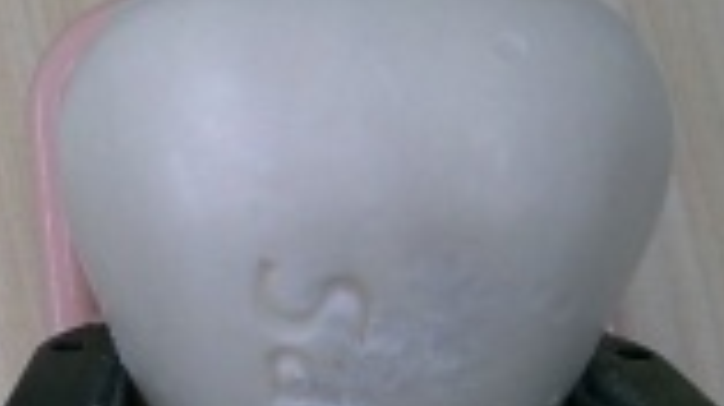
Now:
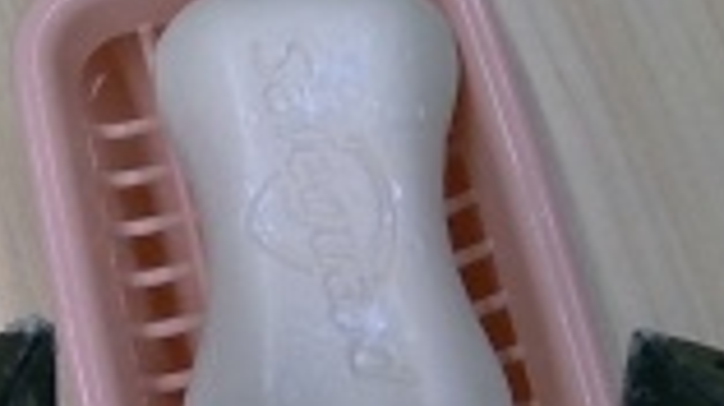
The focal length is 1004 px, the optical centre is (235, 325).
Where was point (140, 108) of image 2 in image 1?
hidden
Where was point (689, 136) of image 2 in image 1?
out of view
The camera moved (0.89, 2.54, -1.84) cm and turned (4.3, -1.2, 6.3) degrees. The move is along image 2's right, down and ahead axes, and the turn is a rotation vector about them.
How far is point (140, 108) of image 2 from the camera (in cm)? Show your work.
In image 1: hidden, so can't triangulate
Depth ≈ 17.4 cm
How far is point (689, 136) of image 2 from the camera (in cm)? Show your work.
In image 1: out of view, so can't triangulate
Depth ≈ 20.0 cm
